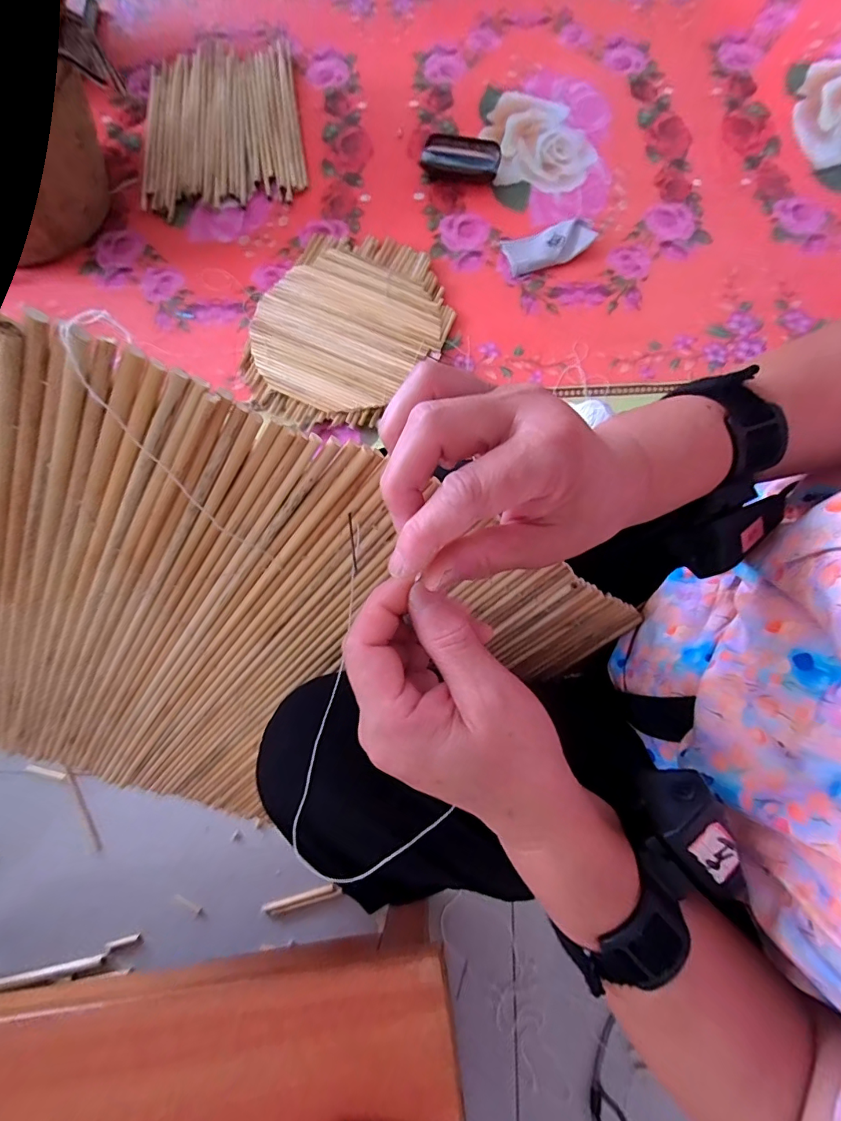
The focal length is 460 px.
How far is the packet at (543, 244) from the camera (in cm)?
89.8
